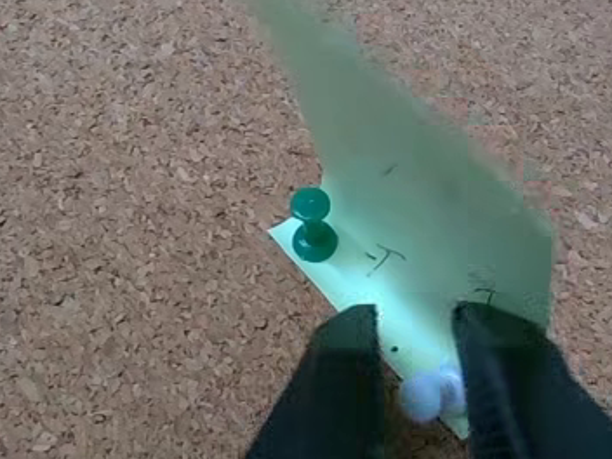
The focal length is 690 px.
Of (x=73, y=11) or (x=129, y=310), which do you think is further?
(x=73, y=11)

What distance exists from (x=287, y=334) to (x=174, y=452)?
27mm

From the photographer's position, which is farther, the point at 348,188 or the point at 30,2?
the point at 30,2

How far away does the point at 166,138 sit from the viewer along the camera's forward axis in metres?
0.14

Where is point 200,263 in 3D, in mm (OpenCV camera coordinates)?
(-19, 6, 124)

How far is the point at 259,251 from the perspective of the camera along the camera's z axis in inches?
4.97

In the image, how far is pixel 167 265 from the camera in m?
0.12

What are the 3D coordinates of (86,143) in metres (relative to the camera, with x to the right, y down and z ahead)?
(-0.043, -0.017, 0.137)

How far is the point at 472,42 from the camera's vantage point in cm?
16.0

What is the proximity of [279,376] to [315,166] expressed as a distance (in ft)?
0.15

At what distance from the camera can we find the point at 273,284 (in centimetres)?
12.3

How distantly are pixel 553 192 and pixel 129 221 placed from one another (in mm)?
84

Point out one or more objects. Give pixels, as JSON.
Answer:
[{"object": "green note", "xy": [409, 204]}]

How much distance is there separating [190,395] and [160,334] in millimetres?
12

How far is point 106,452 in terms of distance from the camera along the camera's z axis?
105 mm

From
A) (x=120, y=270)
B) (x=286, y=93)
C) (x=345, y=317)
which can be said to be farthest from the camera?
(x=286, y=93)

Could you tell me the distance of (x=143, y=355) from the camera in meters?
0.11

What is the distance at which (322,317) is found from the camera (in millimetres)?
120
